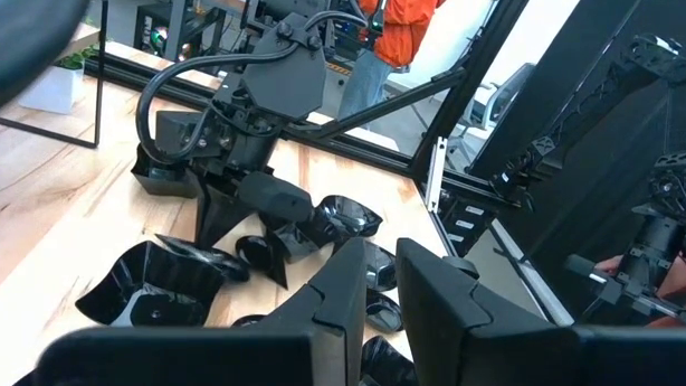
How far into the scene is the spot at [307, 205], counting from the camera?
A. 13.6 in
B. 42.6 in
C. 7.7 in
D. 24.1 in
A
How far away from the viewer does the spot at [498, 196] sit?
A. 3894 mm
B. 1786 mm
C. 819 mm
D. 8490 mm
C
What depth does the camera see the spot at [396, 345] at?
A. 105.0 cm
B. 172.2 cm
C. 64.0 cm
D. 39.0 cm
D
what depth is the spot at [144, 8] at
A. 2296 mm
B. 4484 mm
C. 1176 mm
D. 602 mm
A
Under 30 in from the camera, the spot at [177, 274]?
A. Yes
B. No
A
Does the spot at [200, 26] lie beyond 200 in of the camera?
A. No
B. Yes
A
